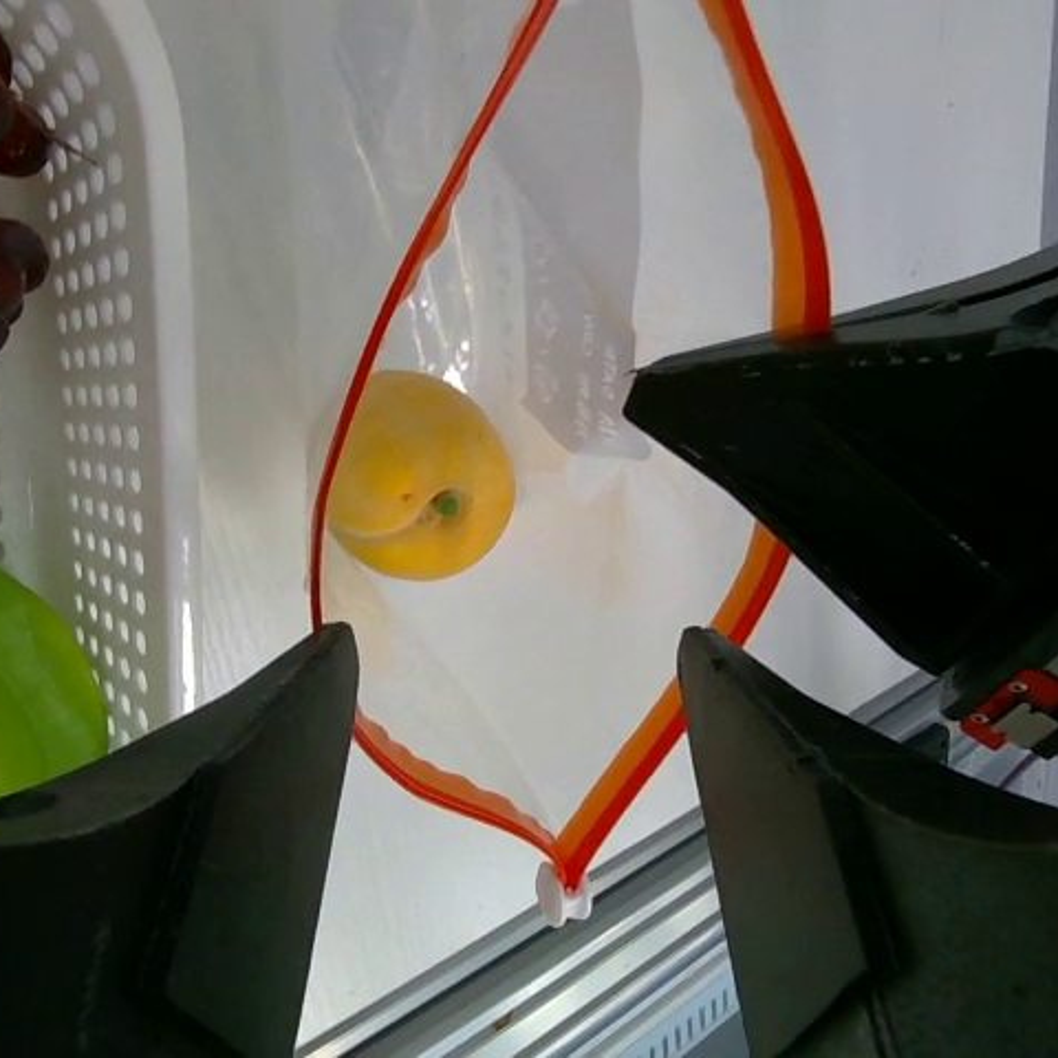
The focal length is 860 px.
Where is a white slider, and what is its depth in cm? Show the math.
Pixel: (558, 891)
Opposite edges: (536, 893), (591, 893)
Apparent size = 591 − 536 = 55 px
Actual size ≈ 1.4 cm
Distance from the camera = focal length × actual size ÷ apparent size = 860 × 1.4 ÷ 55 = 21.9 cm
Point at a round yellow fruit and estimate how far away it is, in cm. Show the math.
Pixel: (417, 505)
Opposite edges: (393, 575), (459, 390)
Apparent size = √((459 − 393)² + (575 − 390)²) = 196 px
Actual size ≈ 7.2 cm
Distance from the camera = focal length × actual size ÷ apparent size = 860 × 7.2 ÷ 196 = 31.6 cm
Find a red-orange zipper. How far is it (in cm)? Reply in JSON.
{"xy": [779, 199], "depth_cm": 14.6}
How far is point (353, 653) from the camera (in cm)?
14.7
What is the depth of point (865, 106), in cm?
49.9
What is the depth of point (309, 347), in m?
0.326
